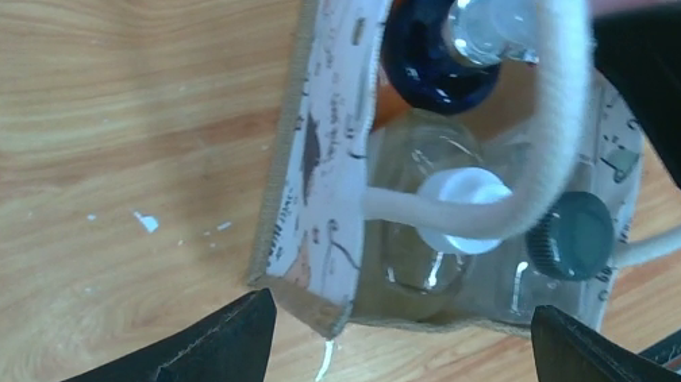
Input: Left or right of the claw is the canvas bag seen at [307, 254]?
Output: left
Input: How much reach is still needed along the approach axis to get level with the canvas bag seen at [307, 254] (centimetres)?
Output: 7.2 centimetres
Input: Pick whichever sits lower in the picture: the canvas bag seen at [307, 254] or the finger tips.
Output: the finger tips
